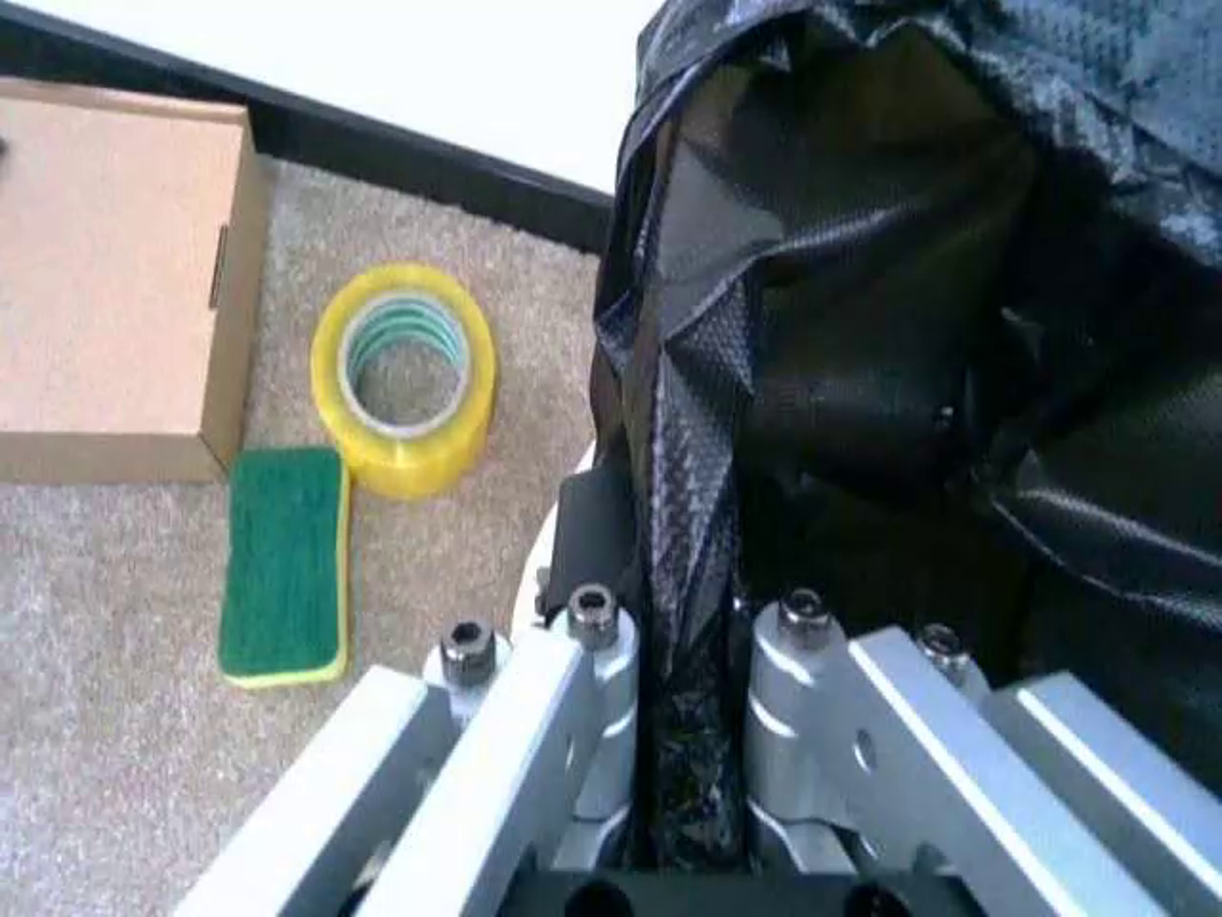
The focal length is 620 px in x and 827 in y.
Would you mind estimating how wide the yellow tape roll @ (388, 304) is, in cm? 11.9cm
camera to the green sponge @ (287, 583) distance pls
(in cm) 37.2cm
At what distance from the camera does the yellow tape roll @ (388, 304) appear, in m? 0.438m
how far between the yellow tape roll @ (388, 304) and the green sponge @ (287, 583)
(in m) 0.158m
